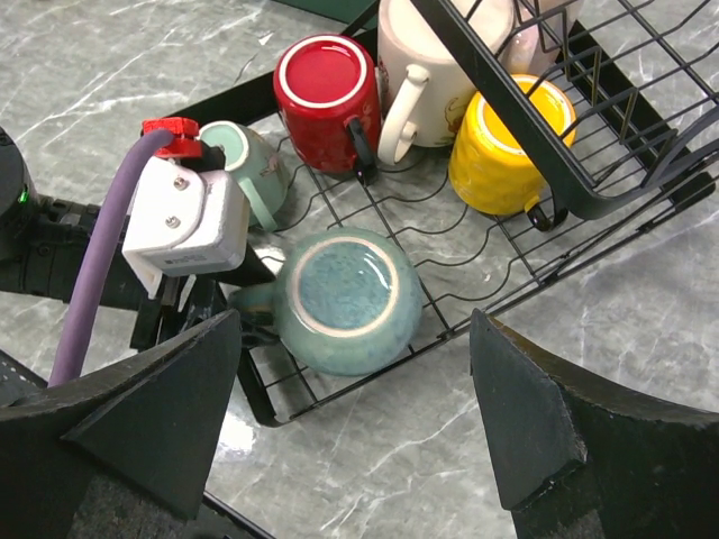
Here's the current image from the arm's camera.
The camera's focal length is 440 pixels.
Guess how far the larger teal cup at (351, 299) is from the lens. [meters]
Roughly 0.294 m.
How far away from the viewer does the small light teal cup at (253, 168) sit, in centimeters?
Roughly 36.9 cm.
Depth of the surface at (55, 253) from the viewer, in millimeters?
Roughly 229 mm.
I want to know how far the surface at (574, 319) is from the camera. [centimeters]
Roughly 39.3 cm.
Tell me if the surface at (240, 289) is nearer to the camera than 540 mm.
Yes.
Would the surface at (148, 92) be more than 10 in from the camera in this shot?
Yes.
